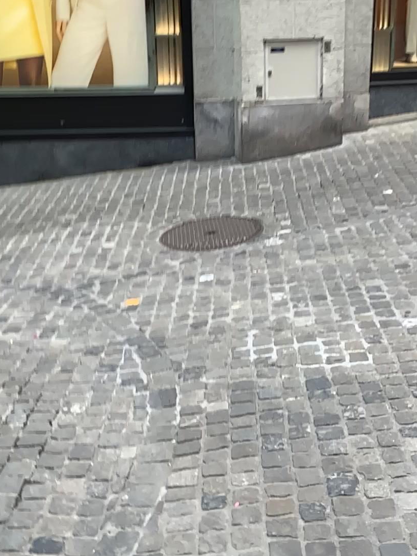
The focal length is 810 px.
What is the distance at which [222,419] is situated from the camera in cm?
311

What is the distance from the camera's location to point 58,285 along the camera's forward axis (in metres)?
4.79

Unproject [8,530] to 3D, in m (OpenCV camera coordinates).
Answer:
(-0.60, 0.76, 2.51)

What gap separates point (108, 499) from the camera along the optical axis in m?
2.65

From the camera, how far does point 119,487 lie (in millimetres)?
2710

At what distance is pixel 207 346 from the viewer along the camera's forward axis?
377cm

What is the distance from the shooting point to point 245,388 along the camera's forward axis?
3.32 m

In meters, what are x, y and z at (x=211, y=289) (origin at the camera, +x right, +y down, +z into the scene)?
(0.02, 0.06, 4.49)

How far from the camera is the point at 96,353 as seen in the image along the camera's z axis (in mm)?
3789

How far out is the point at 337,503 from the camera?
250 centimetres

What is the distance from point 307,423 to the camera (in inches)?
118
